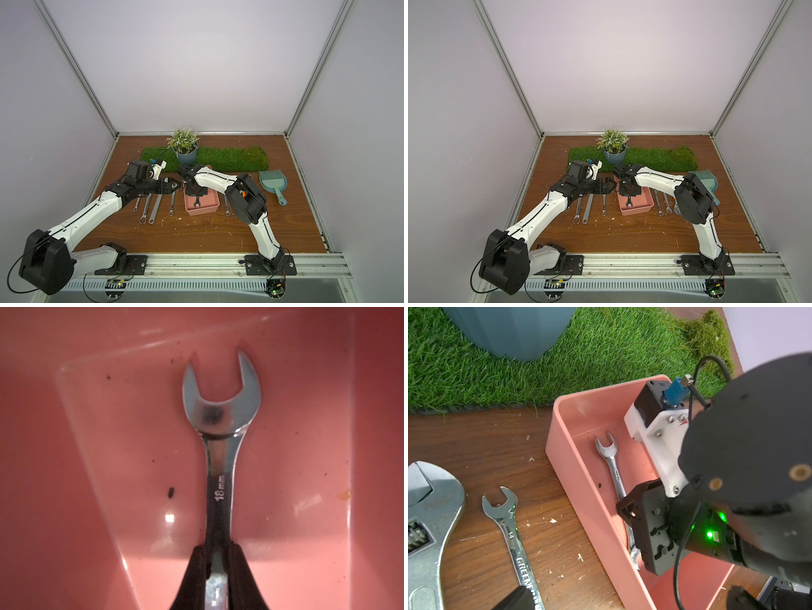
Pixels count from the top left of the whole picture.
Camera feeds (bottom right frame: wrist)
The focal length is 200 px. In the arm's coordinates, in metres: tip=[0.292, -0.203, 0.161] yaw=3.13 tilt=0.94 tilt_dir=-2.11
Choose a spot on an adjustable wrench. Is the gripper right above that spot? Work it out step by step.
Adjustable wrench: at (418, 530)
Spot straight below the gripper: (548, 560)
Error right in the image ≈ -0.103 m
Error up in the image ≈ 0.026 m
Image right, in the arm's axes = (cos(yaw), sin(yaw)) = (cos(3.13), sin(3.13)) = (-1.000, 0.012)
Image up, in the arm's axes = (-sin(yaw), cos(yaw)) = (-0.012, -1.000)
Move = error right × image right + error up × image up = -0.103 × (-1.000, 0.012) + 0.026 × (-0.012, -1.000) = (0.103, -0.027) m
New position = tip + move = (0.292, -0.203) + (0.103, -0.027) = (0.395, -0.230) m
Distance to move = √(0.103² + (-0.027)²) = 0.106 m
Lined up (within 0.02 m)? 0.106 ≥ 0.02, so no
